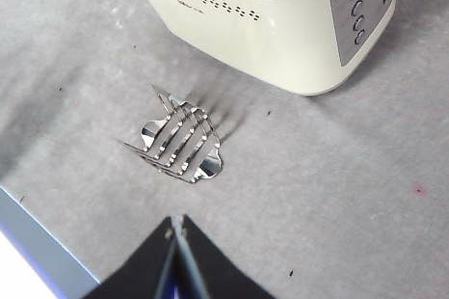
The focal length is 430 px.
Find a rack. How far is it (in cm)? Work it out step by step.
Position in the image: (181, 140)
Opposite edges: (163, 172), (200, 108)
Apparent size = √((200 − 163)² + (172 − 108)²) = 74 px
Physical size ≈ 8.5 cm
Depth = focal length × physical size / apparent size = 430 × 8.5 / 74 = 49.4 cm
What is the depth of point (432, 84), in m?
0.409
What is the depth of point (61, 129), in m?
0.577
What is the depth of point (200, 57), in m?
0.529
